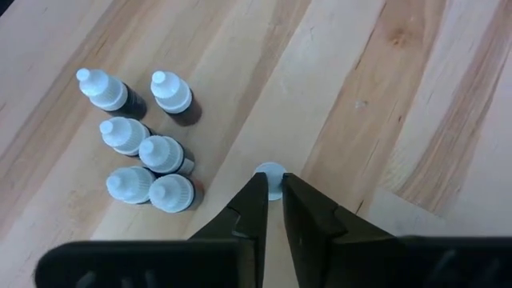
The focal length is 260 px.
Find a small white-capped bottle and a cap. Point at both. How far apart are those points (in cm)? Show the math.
Small white-capped bottle: pixel (113, 96), depth ≈ 13.1 cm
Cap: pixel (171, 190), depth ≈ 11.4 cm
Gap in the image plane ≈ 5.6 cm
Depth gap = 13.1 − 11.4 = 1.7 cm
Straight-line distance = √(gap in the image plane² + depth gap²) = √(5.6² + 1.7²) = 5.9 cm
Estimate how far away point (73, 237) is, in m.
0.147
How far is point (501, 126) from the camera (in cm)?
15.7
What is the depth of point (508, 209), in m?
0.147
